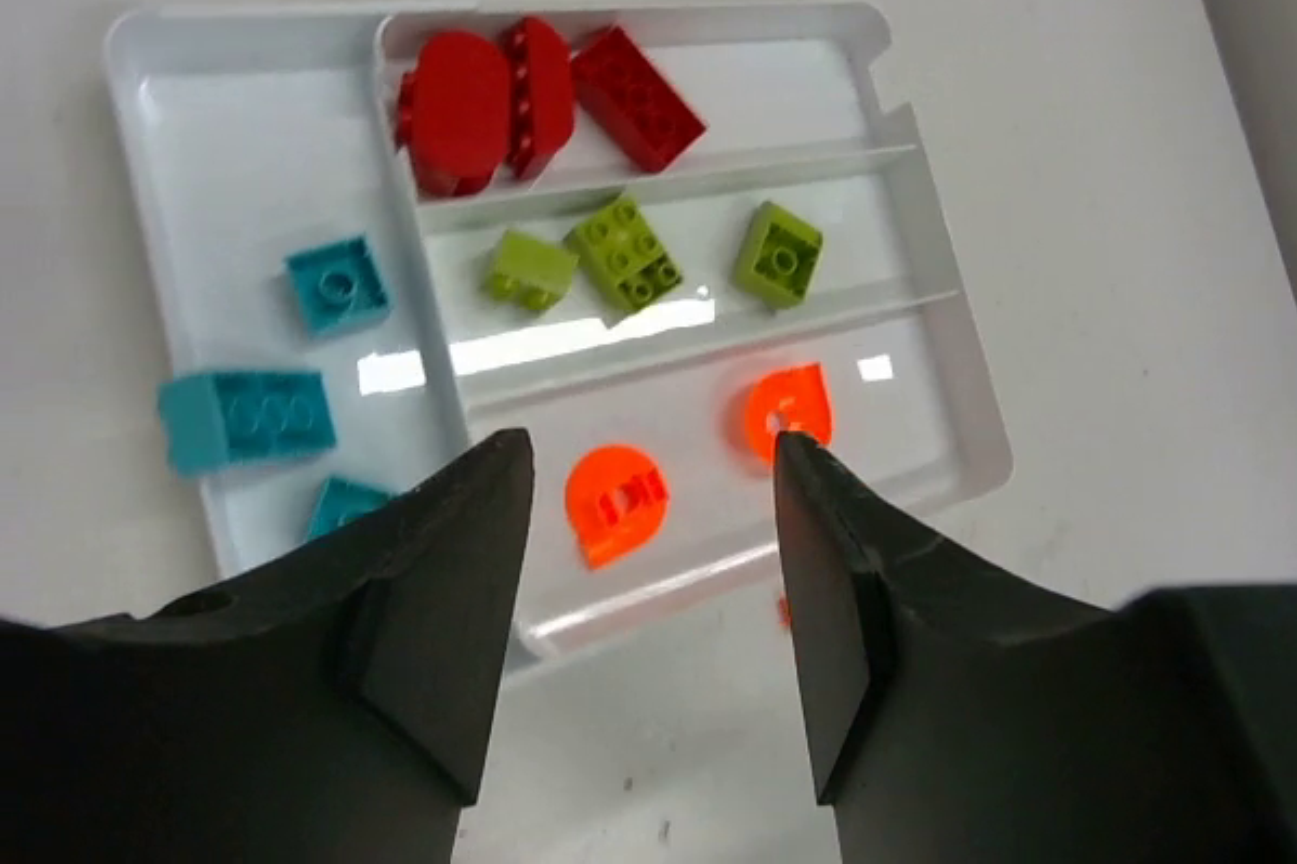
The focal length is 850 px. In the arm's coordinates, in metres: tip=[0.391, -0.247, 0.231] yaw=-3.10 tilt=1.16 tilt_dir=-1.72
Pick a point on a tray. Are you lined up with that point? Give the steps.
Tray: pixel (256, 115)
Going straight down, the gripper lands at: (464, 507)
Error right in the picture ≈ -0.094 m
Error up in the picture ≈ 0.155 m
Picture right, in the arm's axes = (cos(yaw), sin(yaw)) = (cos(-3.10), sin(-3.10)) = (-0.999, -0.042)
Picture up, in the arm's axes = (-sin(yaw), cos(yaw)) = (0.042, -0.999)
Move = error right × picture right + error up × picture up = -0.094 × (-0.999, -0.042) + 0.155 × (0.042, -0.999) = (0.100, -0.151) m
Goal = tip + move = (0.391, -0.247) + (0.100, -0.151) = (0.491, -0.398) m
Distance to move = √(0.100² + (-0.151)²) = 0.181 m
Lined up (within 0.02 m)? 0.181 ≥ 0.02, so no
